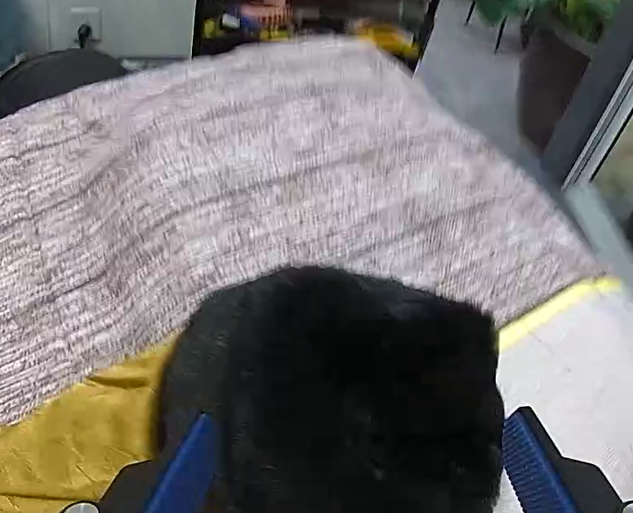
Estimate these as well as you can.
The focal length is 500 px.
Operator: The point at (269, 227) and the point at (51, 217): distance in centimetres?
Robot: 17 cm
Operator: how far past the point at (292, 210) is the point at (370, 57), depth-wise
I need it in centimetres.
Robot: 15 cm
Operator: From where the camera stands, is the point at (51, 217) or the point at (33, 448) closer?
Robot: the point at (33, 448)
